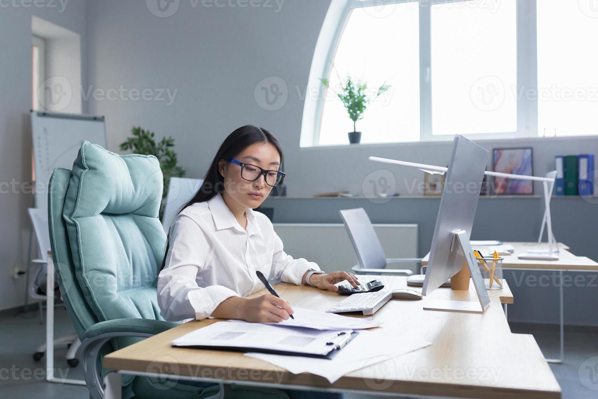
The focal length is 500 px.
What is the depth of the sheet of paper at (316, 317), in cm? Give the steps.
Edges: (266, 323), (379, 325)
Physical size ≈ 25.6 cm
Size in pixels = √((379 - 266)² + (325 - 323)²) = 113 px
Distance from the camera = focal length × physical size / size in pixels = 500 × 25.6 / 113 = 113.3 cm
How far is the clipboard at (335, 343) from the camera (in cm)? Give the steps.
Edges: (173, 346), (356, 334)
Physical size ≈ 34.2 cm
Size in pixels = √((356 - 173)² + (346 - 334)²) = 183 px
Distance from the camera = focal length × physical size / size in pixels = 500 × 34.2 / 183 = 93.4 cm
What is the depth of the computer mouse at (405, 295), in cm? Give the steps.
Edges: (391, 293), (422, 295)
Physical size ≈ 9.3 cm
Size in pixels = √((422 - 391)² + (295 - 293)²) = 31 px
Distance from the camera = focal length × physical size / size in pixels = 500 × 9.3 / 31 = 150.0 cm
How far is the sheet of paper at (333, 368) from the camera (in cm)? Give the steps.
Edges: (246, 354), (429, 342)
Physical size ≈ 32.7 cm
Size in pixels = √((429 - 246)² + (354 - 342)²) = 183 px
Distance from the camera = focal length × physical size / size in pixels = 500 × 32.7 / 183 = 89.3 cm
